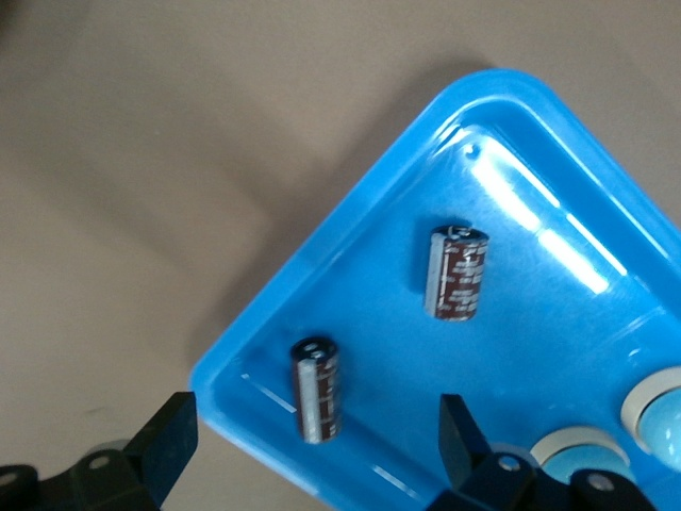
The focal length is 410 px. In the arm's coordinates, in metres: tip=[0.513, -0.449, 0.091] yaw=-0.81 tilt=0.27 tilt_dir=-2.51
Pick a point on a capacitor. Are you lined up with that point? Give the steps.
Capacitor: at (315, 353)
Going straight down, the gripper lands at: (332, 307)
Gap right in the image ≈ -0.009 m
Gap up in the image ≈ -0.021 m
Image right, in the arm's axes = (cos(yaw), sin(yaw)) = (cos(-0.81), sin(-0.81)) = (0.689, -0.724)
Image up, in the arm's axes = (-sin(yaw), cos(yaw)) = (0.724, 0.689)
Move = gap right * image right + gap up * image up = -0.009 * (0.689, -0.724) + (-0.021) * (0.724, 0.689) = (-0.021, -0.008) m
New position = tip + move = (0.513, -0.449) + (-0.021, -0.008) = (0.492, -0.457) m
Distance to move = sqrt((-0.021)^2 + (-0.008)^2) = 0.022 m
Lined up (within 0.02 m)? 0.022 >= 0.02, so no
